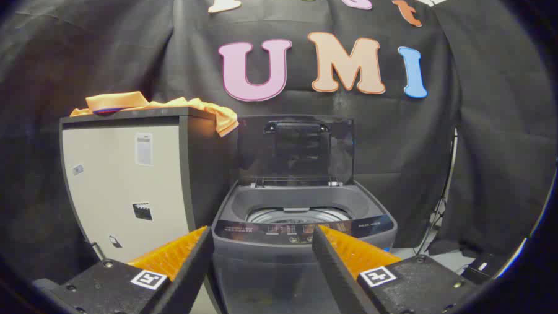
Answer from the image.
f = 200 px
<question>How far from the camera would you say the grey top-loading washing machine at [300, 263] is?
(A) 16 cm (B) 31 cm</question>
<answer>B</answer>
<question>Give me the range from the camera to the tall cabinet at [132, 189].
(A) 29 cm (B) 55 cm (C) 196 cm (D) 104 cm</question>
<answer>A</answer>
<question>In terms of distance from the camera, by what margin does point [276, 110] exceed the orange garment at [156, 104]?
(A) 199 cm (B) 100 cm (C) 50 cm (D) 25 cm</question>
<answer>C</answer>
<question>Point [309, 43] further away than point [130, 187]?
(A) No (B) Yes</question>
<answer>B</answer>
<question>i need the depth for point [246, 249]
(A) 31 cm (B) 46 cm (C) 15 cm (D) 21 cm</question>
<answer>A</answer>
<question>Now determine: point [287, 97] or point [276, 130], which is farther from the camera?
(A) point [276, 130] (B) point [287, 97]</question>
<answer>B</answer>
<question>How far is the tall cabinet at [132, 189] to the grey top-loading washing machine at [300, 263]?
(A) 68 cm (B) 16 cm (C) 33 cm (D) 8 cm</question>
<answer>C</answer>
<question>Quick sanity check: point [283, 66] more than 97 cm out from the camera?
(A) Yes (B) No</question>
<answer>B</answer>
